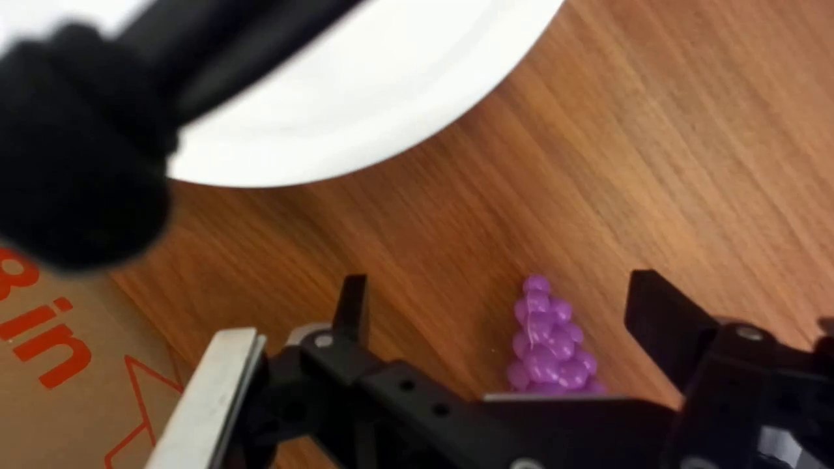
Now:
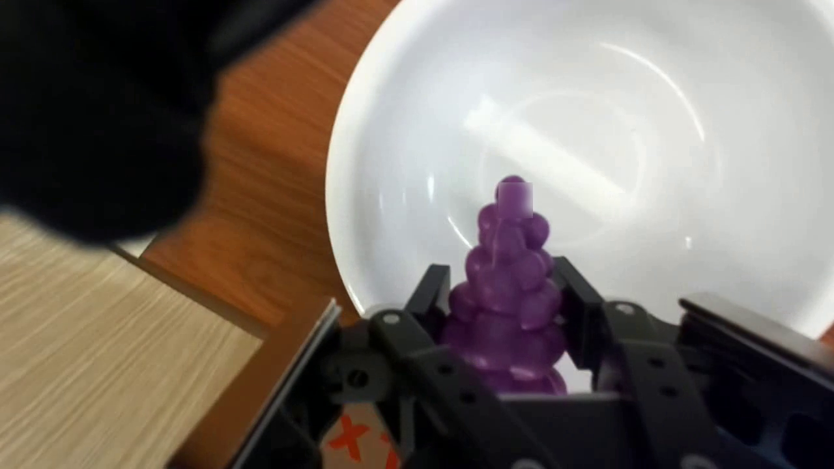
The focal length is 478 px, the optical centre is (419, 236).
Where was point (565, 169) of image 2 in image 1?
out of view
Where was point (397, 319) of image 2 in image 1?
on the gripper
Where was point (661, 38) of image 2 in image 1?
out of view
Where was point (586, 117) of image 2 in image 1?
out of view
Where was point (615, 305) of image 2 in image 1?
on the gripper
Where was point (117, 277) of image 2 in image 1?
out of view
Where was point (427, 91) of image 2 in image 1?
out of view
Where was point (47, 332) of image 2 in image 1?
out of view
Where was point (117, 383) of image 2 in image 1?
out of view
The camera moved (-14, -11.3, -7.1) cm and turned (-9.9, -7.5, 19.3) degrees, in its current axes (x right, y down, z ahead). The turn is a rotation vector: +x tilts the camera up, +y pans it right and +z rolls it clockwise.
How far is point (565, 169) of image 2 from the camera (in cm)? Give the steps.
Match in image 1: out of view, so can't triangulate
Depth ≈ 24.9 cm
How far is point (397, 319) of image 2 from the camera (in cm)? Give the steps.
Match in image 1: it moves with the camera, so can't triangulate
Depth ≈ 12.3 cm
